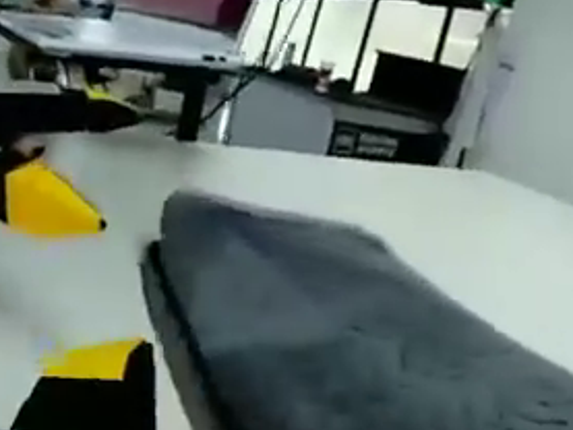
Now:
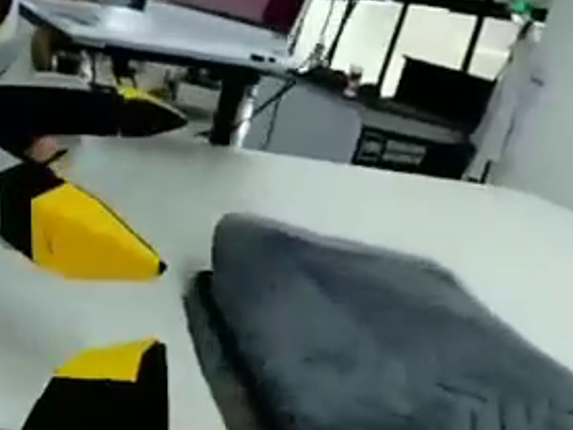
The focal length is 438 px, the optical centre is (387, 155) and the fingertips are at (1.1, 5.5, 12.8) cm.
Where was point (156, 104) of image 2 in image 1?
[117, 103]
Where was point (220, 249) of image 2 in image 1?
[168, 220]
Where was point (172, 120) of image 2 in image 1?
[131, 117]
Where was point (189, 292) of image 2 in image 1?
[143, 260]
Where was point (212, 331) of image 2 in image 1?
[163, 296]
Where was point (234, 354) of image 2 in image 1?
[184, 319]
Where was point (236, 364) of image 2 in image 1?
[186, 329]
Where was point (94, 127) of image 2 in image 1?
[64, 124]
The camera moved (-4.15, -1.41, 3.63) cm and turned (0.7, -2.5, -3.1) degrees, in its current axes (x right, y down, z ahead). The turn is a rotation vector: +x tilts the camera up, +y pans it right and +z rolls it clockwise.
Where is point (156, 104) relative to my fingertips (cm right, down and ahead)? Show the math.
Match in image 1: (117, 103)
Lens distortion: too large to triangulate
Depth ≈ 24.8 cm
Right of the camera ≈ -14.7 cm
Down from the camera ≈ -3.3 cm
From the fingertips = (right, down, depth) - fingertips = (-14.7, -3.3, 24.8) - (1.1, 5.5, 12.8) = (-15.8, -8.8, 12.0) cm
Between the fingers? no
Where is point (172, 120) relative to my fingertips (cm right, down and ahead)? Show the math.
Match in image 1: (131, 117)
Lens distortion: too large to triangulate
Depth ≈ 25.9 cm
Right of the camera ≈ -14.0 cm
Down from the camera ≈ -2.3 cm
From the fingertips = (right, down, depth) - fingertips = (-14.0, -2.3, 25.9) - (1.1, 5.5, 12.8) = (-15.1, -7.8, 13.1) cm
Between the fingers? no
